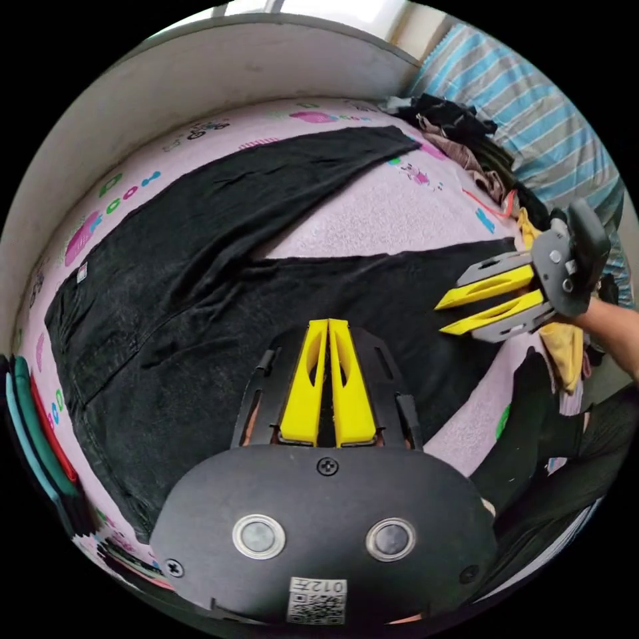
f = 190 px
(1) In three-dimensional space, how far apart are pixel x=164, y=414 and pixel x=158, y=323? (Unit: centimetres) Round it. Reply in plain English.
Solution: Pixel x=158, y=323 lies at a distance from pixel x=164, y=414 of about 12 cm.
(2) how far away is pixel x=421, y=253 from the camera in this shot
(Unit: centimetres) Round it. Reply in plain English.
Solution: The distance between the camera and pixel x=421, y=253 comes out to 30 cm.
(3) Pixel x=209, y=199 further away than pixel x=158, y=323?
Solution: Yes.
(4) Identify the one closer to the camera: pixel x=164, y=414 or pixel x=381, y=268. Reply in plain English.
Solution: For pixel x=164, y=414 versus pixel x=381, y=268, closer to the camera is pixel x=164, y=414.
